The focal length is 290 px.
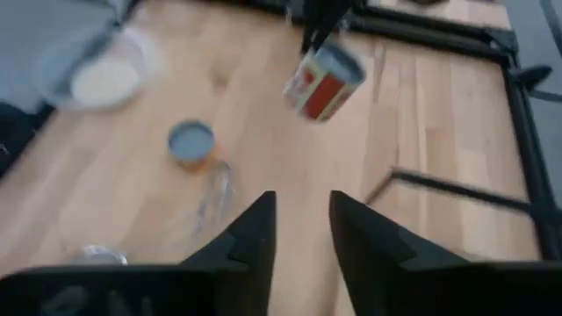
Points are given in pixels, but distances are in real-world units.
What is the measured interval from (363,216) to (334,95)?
7.85 inches

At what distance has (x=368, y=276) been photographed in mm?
73

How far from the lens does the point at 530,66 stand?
51.1 cm

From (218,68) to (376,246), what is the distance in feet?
1.577

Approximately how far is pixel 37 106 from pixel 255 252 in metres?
0.530

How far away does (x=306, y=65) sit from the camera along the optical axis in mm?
259

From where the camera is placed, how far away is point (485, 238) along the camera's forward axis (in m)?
0.377

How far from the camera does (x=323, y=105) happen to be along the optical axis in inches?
10.75

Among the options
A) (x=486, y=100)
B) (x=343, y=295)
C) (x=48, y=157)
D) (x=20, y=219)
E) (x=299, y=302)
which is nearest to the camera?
(x=343, y=295)

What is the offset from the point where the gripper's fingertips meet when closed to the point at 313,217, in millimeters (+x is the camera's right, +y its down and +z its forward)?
(32, 61, 268)

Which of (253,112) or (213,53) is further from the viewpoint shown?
(213,53)

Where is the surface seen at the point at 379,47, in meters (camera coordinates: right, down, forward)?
(0.190, -0.211, 0.545)

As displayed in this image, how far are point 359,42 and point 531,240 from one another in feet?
1.375

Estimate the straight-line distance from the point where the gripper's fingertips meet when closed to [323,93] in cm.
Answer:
17.5

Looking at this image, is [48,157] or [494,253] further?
[48,157]

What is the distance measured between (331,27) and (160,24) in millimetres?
422

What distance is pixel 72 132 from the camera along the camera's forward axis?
16.39 inches

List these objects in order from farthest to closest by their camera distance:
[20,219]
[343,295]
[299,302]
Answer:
[20,219] > [299,302] > [343,295]

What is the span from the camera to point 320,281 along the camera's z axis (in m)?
0.339

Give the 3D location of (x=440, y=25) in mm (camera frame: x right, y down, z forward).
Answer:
(316, -260, 557)

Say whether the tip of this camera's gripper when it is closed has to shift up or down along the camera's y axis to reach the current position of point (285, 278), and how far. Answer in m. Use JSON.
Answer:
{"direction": "down", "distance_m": 0.127}

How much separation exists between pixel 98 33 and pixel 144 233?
1.092 ft

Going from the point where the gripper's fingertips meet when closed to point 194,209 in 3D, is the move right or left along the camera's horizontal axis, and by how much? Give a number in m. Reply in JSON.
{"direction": "left", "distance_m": 0.124}

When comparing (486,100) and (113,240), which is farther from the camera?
(486,100)

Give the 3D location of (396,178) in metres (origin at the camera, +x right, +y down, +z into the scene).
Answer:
(0.088, 0.016, 0.216)

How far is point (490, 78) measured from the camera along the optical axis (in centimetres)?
52.2

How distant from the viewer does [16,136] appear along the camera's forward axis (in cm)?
39.7
